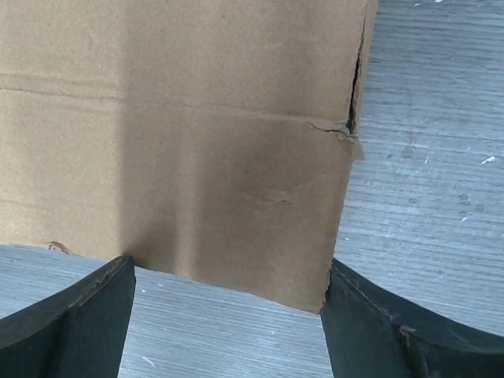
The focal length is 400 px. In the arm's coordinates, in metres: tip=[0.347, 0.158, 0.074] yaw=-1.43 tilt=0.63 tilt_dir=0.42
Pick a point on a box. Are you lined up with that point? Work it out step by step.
Box: pixel (162, 113)
Going straight down, the gripper lands at: (221, 261)
Offset right in the image ≈ -0.016 m
Offset up in the image ≈ 0.054 m
Image right, in the arm's axes = (cos(yaw), sin(yaw)) = (cos(-1.43), sin(-1.43)) = (0.140, -0.990)
Image up, in the arm's axes = (-sin(yaw), cos(yaw)) = (0.990, 0.140)
Move = offset right × image right + offset up × image up = -0.016 × (0.140, -0.990) + 0.054 × (0.990, 0.140) = (0.051, 0.023) m
Target = tip + move = (0.347, 0.158) + (0.051, 0.023) = (0.398, 0.181) m
Length of the move = √(0.051² + 0.023²) = 0.056 m
Lined up (within 0.02 m)? 0.056 ≥ 0.02, so no
